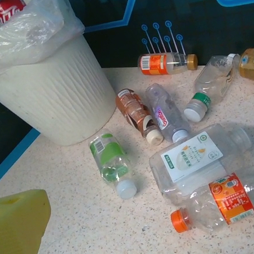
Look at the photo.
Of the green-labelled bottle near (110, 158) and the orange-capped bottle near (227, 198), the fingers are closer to the orange-capped bottle.
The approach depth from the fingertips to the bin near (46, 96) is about 36.4 centimeters.
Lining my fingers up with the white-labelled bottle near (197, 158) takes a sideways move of 6.1 centimeters to the right.
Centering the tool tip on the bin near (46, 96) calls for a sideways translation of 23.0 centimeters to the left.
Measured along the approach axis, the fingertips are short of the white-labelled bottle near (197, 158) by 22.4 centimeters.
